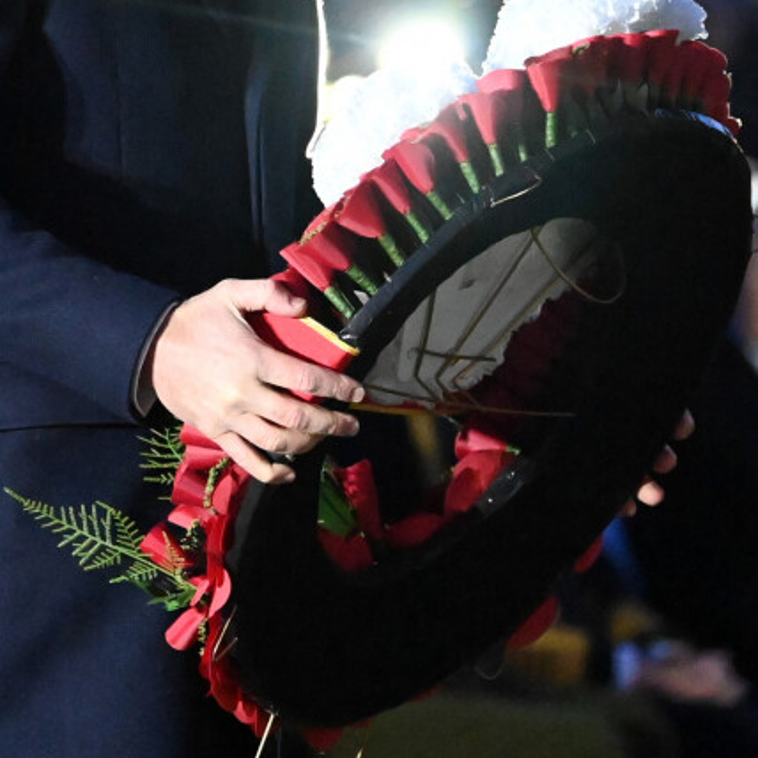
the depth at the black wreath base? Around 156 centimetres.
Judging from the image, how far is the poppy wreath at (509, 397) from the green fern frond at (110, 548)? approx 25 centimetres
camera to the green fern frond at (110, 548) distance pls 149 centimetres, roughly.
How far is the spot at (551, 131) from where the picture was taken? Looks like 136 centimetres.
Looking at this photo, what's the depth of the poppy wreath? It's 155 centimetres away.
